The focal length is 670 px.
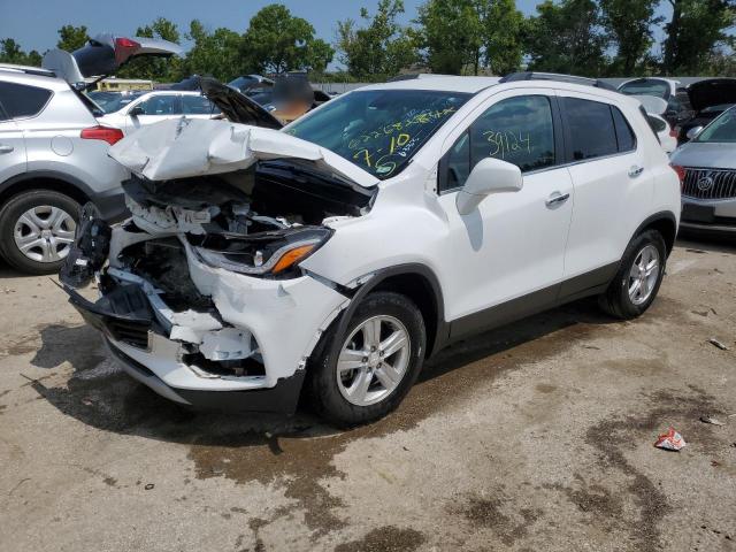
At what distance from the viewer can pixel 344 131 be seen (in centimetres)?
414

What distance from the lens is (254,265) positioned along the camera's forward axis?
10.0 ft

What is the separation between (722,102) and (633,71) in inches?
1123

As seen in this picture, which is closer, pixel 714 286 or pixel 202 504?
pixel 202 504

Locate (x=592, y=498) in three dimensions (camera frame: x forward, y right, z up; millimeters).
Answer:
(3055, 1027, -1016)

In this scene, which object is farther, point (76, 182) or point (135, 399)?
point (76, 182)

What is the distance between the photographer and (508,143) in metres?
4.05

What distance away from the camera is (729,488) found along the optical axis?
3.16m

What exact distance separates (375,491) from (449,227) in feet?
4.69

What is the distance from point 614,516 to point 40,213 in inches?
206

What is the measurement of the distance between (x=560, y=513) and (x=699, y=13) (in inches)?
1552

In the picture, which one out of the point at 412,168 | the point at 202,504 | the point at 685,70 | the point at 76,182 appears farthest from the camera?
the point at 685,70

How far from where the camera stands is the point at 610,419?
3799 millimetres

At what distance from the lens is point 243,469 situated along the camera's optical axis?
318 centimetres

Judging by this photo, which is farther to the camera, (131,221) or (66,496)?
(131,221)

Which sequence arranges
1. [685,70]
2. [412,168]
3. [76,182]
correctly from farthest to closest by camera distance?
[685,70] > [76,182] > [412,168]

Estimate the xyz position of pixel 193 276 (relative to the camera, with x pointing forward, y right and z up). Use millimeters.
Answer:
(3129, -815, -3)

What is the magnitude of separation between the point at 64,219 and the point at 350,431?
12.6 feet

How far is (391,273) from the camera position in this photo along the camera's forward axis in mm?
3322

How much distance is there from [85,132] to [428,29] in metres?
40.0

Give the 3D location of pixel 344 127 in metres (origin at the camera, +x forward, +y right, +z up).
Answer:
(4.20, -0.15, 0.93)

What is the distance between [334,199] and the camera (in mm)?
3486

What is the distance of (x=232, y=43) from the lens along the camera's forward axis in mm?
52750
